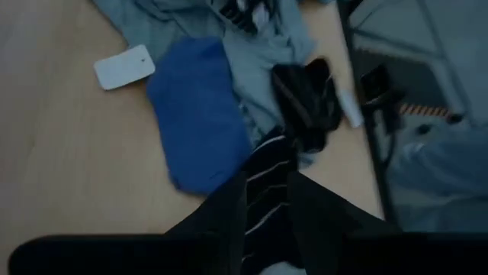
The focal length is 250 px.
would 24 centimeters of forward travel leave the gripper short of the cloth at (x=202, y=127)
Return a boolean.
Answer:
False
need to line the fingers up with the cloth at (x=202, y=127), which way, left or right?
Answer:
My answer: left.
